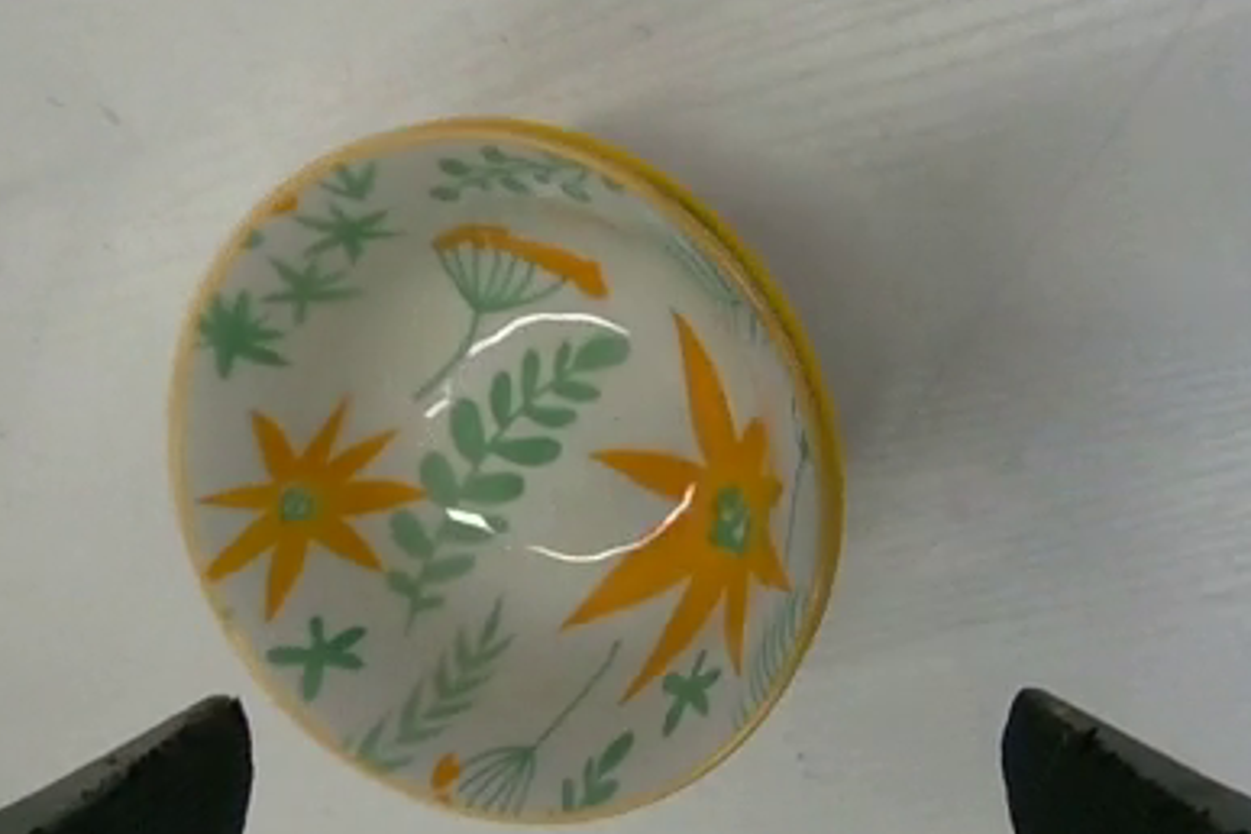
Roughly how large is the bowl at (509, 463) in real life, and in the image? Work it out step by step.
True size ≈ 11.9 cm
Edges: (507, 121), (507, 819)
Apparent size = 819 - 121 = 698 px
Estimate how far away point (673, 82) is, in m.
0.242
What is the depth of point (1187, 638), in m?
0.248
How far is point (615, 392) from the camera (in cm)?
24.2
